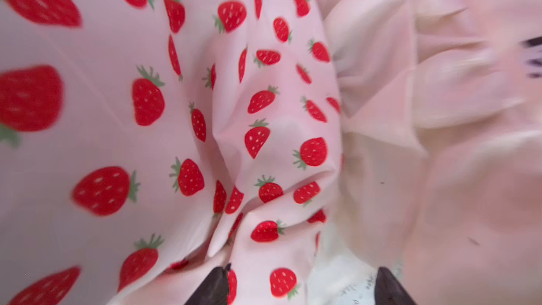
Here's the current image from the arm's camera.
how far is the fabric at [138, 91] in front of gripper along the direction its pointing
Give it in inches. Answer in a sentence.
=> Measured along the approach axis, the fingertips are short of the fabric at [138, 91] by 1.1in.
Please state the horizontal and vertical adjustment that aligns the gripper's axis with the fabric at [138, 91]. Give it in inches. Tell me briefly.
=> Move the gripper 2.4in left and 2.2in up.
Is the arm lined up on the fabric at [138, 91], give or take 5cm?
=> nope
